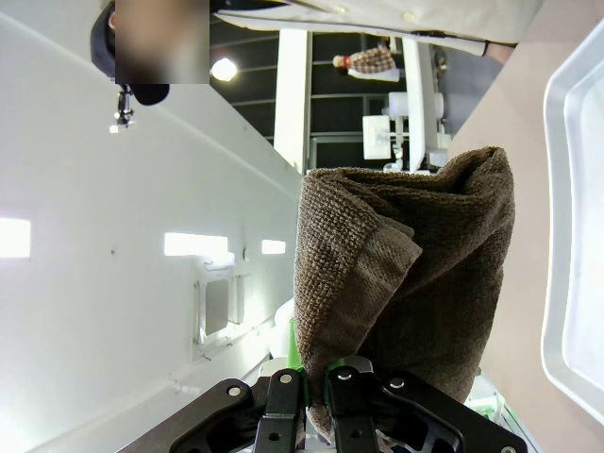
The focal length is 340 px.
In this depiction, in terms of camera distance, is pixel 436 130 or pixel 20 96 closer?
pixel 20 96

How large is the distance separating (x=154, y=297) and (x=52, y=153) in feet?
4.127

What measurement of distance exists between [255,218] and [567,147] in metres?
3.878

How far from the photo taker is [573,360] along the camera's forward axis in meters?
0.283

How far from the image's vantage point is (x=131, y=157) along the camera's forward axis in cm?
207.8

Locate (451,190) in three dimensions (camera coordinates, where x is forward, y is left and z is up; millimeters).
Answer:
(116, -54, 16)

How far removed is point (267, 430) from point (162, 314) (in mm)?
2581

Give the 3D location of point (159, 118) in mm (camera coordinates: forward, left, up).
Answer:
(2334, 1070, 862)

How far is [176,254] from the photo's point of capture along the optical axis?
259.3 cm

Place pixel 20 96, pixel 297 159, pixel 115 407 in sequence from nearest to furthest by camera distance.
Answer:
pixel 20 96, pixel 115 407, pixel 297 159

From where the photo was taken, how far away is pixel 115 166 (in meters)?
1.927

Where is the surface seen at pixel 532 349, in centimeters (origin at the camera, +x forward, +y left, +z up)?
(40.9, -34.1, -17.1)

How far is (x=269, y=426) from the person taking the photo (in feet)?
0.273

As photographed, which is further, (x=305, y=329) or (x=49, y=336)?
(x=49, y=336)

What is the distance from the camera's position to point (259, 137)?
421.4 centimetres

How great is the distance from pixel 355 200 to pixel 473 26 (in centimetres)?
62.0

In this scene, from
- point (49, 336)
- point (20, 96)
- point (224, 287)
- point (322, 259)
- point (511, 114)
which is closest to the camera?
point (322, 259)

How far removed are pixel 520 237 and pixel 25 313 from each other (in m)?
1.895

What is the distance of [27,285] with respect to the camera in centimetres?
128.4

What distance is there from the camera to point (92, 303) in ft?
5.639

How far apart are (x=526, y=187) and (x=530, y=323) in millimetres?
214

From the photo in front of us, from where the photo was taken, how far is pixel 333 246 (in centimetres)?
10.6

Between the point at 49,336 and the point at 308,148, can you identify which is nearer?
the point at 49,336
